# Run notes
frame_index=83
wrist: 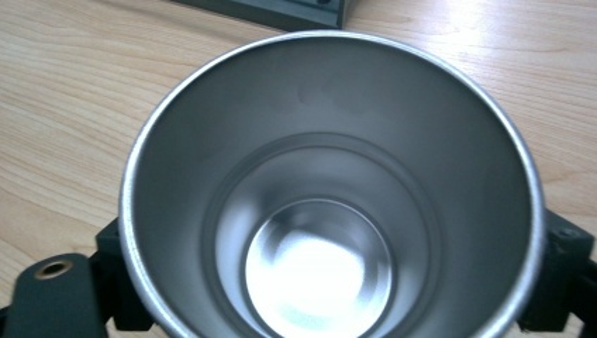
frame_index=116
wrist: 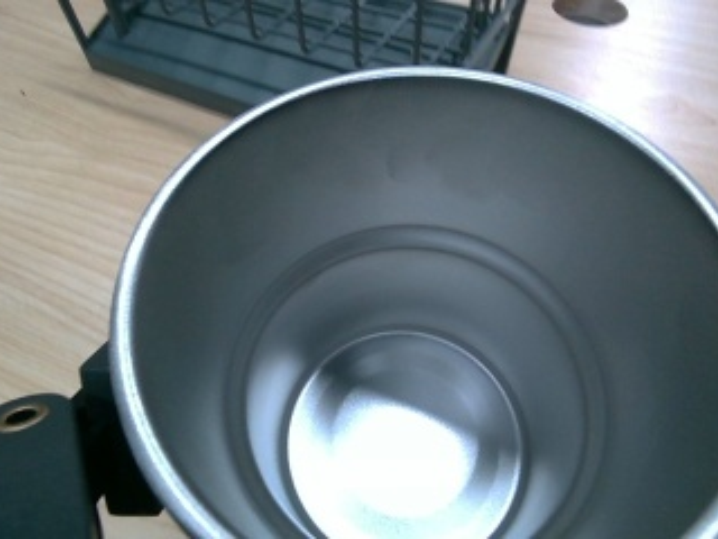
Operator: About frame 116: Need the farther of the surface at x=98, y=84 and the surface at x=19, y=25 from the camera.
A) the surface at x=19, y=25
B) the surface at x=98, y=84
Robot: A)
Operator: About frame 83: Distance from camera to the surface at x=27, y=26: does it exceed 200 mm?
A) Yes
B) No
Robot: A)
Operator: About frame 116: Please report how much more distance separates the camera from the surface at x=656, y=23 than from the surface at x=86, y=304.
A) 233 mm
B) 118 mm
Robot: B)
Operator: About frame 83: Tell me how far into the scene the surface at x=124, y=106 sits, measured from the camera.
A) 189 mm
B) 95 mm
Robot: A)
